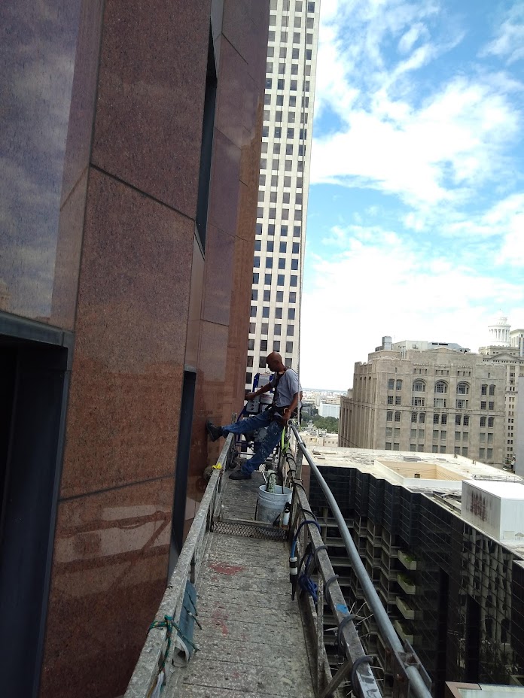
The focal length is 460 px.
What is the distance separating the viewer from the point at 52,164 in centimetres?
244

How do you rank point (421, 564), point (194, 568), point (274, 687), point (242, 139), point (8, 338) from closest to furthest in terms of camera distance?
1. point (8, 338)
2. point (274, 687)
3. point (194, 568)
4. point (242, 139)
5. point (421, 564)

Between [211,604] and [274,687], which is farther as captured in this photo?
[211,604]

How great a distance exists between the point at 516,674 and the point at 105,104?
2625cm

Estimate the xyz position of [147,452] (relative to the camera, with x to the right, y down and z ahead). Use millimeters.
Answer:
(-927, 836, 3717)

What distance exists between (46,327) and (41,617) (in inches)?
66.1

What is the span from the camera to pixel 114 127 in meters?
3.27

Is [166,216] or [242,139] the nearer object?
[166,216]

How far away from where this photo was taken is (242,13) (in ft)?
24.8

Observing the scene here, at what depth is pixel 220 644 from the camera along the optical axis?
3.42 metres

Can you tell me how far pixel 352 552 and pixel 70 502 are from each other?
1754 mm

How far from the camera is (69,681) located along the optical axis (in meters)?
2.87

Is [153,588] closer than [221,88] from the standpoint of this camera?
Yes

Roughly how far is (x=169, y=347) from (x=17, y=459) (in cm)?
156

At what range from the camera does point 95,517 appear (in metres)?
3.13

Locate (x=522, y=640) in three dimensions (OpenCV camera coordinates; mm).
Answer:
(11269, 12602, 19875)

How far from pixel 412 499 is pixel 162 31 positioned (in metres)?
33.9

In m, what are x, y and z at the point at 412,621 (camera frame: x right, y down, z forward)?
(10.78, 19.48, 32.84)

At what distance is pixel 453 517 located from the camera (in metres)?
27.2

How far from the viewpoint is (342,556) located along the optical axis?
1694 inches

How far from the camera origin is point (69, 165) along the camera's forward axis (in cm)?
268

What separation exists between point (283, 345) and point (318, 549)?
202 feet

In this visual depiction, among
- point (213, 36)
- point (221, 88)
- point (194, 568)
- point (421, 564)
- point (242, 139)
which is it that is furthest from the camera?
point (421, 564)
